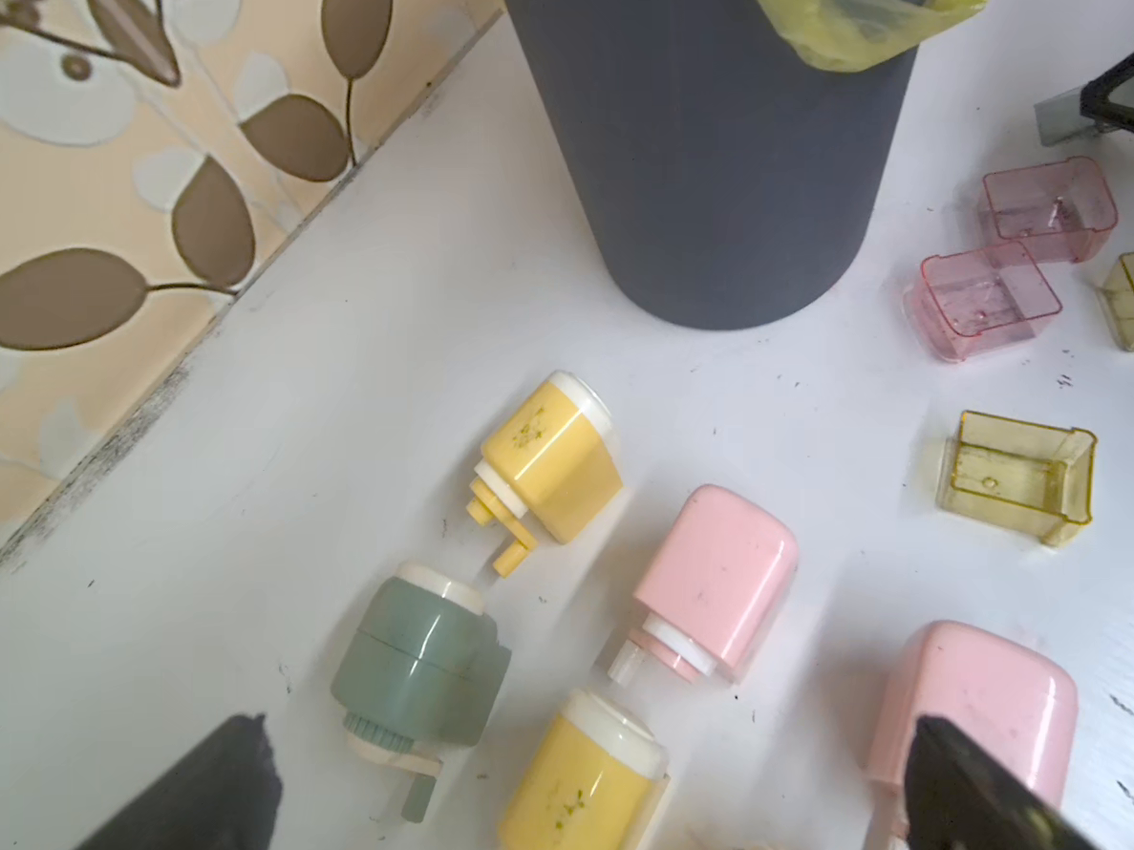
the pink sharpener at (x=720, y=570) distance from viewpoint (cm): 27.5
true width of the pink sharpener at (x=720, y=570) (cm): 5.4
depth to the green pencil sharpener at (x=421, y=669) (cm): 28.6
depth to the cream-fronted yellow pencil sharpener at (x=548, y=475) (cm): 32.0
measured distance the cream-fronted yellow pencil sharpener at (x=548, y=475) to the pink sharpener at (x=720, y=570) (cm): 9.5
